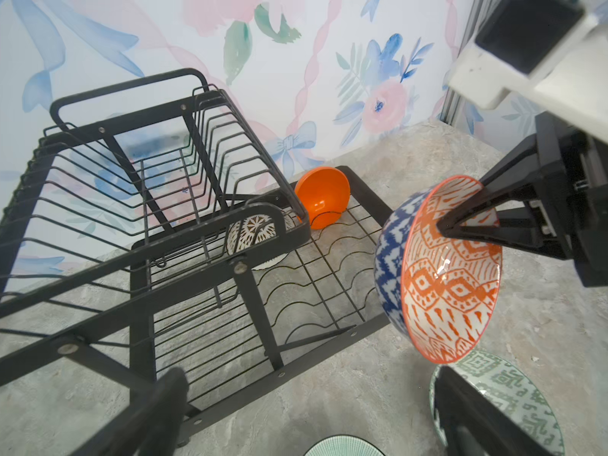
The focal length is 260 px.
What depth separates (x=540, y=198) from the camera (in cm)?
14.3

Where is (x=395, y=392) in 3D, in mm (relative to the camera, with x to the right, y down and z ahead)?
(116, 195, 315)

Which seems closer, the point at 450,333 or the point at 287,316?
the point at 450,333

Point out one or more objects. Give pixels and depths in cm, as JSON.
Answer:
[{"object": "orange-white patterned bowl", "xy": [448, 276], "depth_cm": 20.9}]

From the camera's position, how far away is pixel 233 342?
37.4cm

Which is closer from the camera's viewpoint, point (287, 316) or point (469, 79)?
point (469, 79)

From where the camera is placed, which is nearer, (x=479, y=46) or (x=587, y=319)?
(x=479, y=46)

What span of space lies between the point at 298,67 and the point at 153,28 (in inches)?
9.38

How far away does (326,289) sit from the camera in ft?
1.369

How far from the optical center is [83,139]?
1.014ft

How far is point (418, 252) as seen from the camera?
8.28 inches

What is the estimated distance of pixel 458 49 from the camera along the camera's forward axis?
2.135 ft

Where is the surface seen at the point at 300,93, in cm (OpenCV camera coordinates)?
(-0.8, -25.6, 52.8)

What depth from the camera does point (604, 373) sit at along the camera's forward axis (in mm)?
305

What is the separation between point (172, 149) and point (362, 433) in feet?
1.665

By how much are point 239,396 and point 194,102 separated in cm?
33.3

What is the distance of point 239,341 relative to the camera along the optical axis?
1.230 feet

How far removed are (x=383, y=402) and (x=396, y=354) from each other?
0.060 meters
